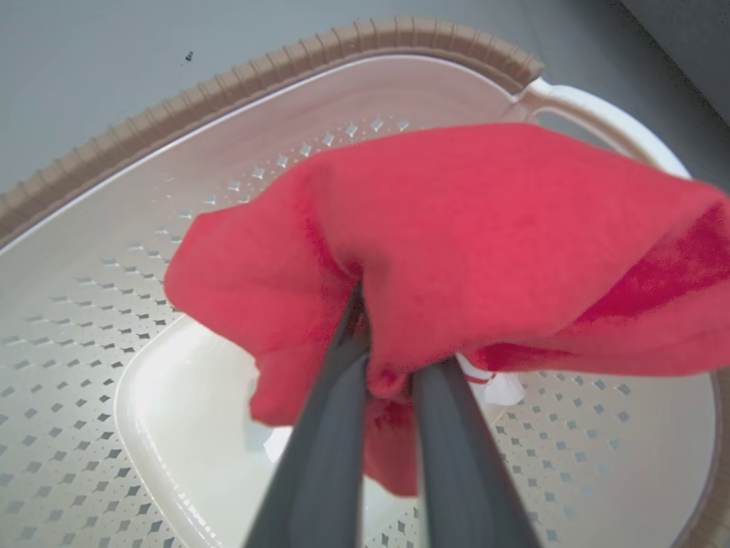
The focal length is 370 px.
Measure how far the spot at column 500, row 409 and the cream-white perforated plastic basket near column 142, row 129 are from each other. Measure in cm. Leave out the unit.
24.7
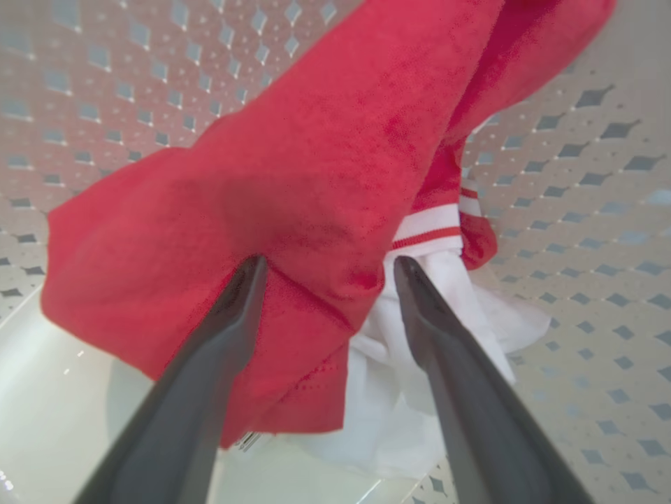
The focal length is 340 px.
Measure how far the spot at column 5, row 65 and the spot at column 251, row 444 are from each other. Measure in cm. Leave out the unit.
16.6
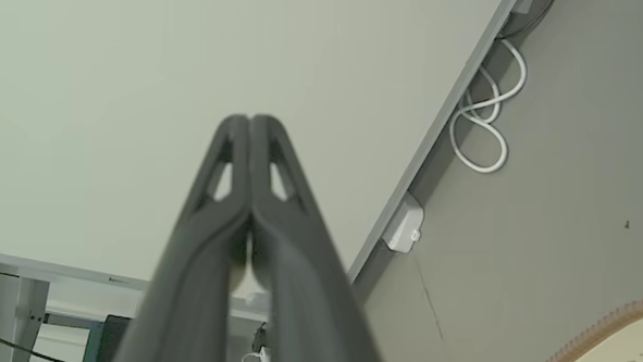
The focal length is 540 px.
Measure how far the spot at column 418, row 283 and the spot at column 394, row 348 are from each other. Measure in cm. Leave out the unit.
12.8
